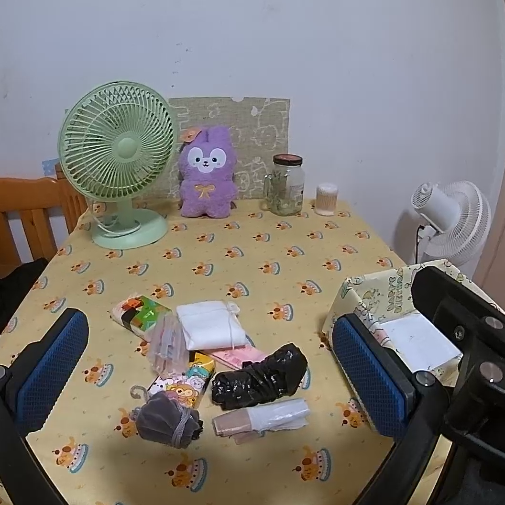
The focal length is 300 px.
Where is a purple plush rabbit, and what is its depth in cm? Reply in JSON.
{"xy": [209, 159], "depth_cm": 68.5}
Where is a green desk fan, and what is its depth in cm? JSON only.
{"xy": [116, 137], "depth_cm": 45.4}
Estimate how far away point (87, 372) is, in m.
0.309
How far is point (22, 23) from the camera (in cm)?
55.1
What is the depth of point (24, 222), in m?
0.783
